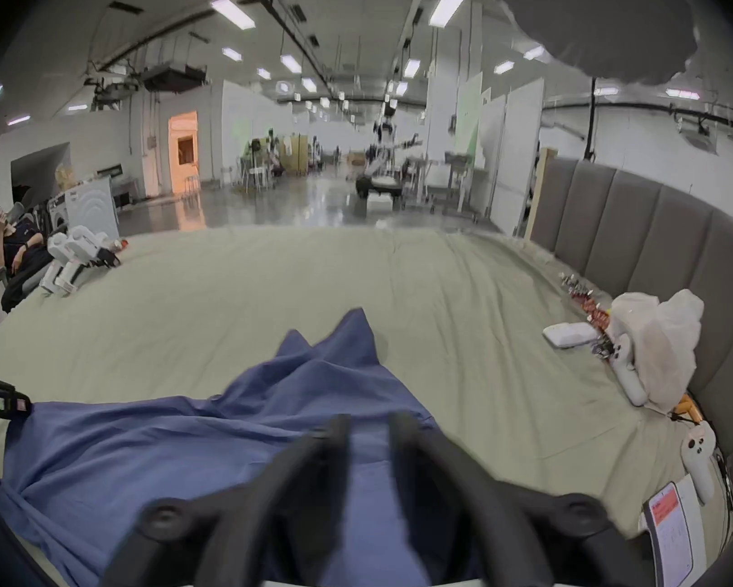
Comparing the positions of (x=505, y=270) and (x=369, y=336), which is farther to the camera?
(x=505, y=270)

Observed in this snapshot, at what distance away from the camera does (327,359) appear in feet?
0.937

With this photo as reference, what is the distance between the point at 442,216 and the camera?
3.169 m

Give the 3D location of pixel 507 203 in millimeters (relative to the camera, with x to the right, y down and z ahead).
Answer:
(1517, -986, 2409)

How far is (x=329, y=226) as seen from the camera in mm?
813

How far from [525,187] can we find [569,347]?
2.304m

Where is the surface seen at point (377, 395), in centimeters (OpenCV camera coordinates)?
(1.1, 10.4, 25.0)

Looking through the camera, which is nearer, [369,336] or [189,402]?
[189,402]

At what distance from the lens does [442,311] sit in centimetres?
41.4

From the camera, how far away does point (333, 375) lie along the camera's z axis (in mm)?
260

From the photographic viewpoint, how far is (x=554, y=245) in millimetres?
691

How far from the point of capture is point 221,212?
11.014ft

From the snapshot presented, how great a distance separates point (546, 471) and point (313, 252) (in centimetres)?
61.0

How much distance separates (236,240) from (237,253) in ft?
0.382

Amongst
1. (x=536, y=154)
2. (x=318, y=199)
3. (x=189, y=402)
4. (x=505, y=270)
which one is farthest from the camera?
(x=318, y=199)

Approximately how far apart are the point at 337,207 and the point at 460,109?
2.571 metres

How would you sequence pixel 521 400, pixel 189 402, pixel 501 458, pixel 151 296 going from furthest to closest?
pixel 151 296 > pixel 521 400 > pixel 189 402 > pixel 501 458

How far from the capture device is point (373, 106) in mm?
5587

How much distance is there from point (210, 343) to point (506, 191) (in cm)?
301.7

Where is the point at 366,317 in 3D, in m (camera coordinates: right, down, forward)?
(0.001, 0.038, 0.395)

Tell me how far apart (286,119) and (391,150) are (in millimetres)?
4207

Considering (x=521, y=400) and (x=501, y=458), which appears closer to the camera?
(x=501, y=458)

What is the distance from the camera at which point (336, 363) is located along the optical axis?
28.5cm
